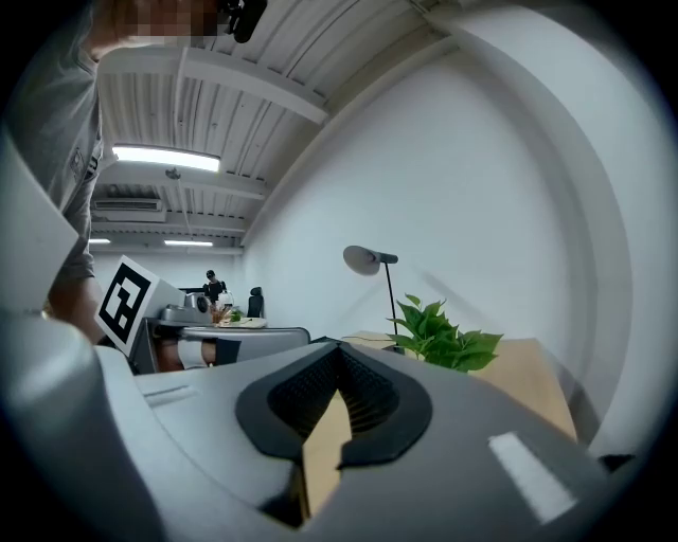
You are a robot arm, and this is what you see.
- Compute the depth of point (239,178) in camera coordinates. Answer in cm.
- 203.1 cm
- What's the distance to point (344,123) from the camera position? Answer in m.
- 1.163 m
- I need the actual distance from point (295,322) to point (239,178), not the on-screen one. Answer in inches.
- 88.5 in
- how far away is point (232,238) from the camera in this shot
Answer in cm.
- 426.4 cm
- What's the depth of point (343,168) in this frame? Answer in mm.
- 1187 mm
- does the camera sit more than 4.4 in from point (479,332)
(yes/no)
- yes
